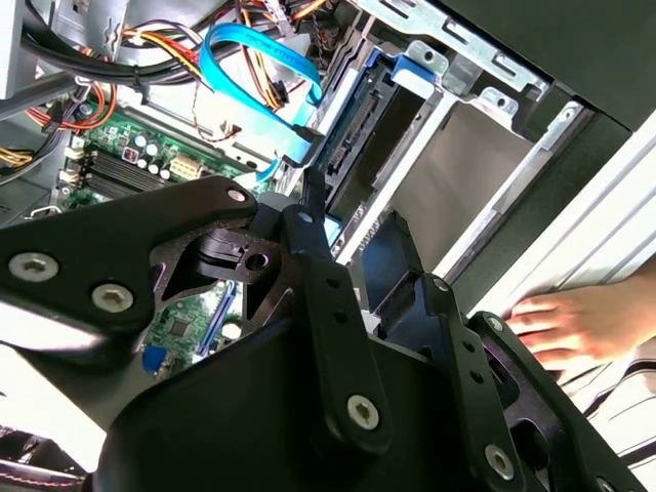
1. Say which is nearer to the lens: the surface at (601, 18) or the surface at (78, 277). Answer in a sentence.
Weighing the surface at (601, 18) against the surface at (78, 277) for camera distance, the nearer is the surface at (78, 277).
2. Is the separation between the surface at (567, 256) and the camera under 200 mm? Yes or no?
No
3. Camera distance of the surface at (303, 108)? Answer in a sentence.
From the lens, the surface at (303, 108) is about 240 mm away.
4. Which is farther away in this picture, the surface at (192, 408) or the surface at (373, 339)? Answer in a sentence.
Between the surface at (192, 408) and the surface at (373, 339), the more distant from the lens is the surface at (373, 339).
